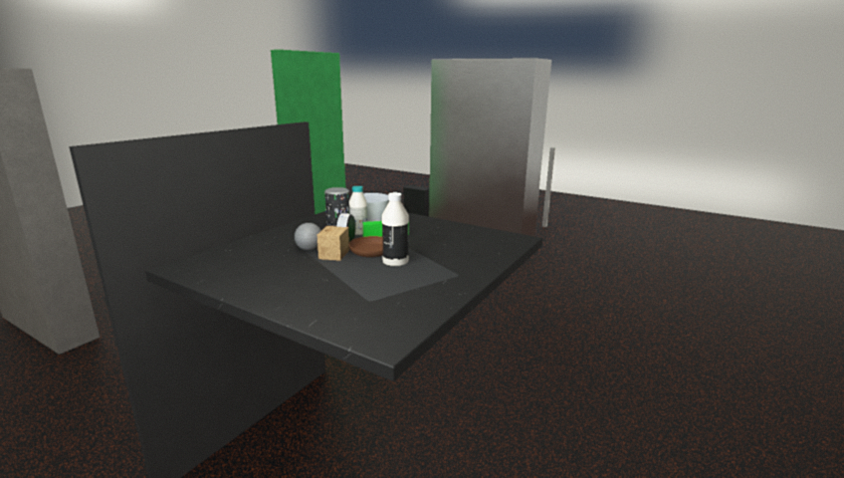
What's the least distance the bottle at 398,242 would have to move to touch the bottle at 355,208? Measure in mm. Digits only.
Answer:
202
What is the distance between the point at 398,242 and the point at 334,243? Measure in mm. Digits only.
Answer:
167
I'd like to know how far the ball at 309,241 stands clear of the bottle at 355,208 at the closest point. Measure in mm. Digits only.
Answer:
131
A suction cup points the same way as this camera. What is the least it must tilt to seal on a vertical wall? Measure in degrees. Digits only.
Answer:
19
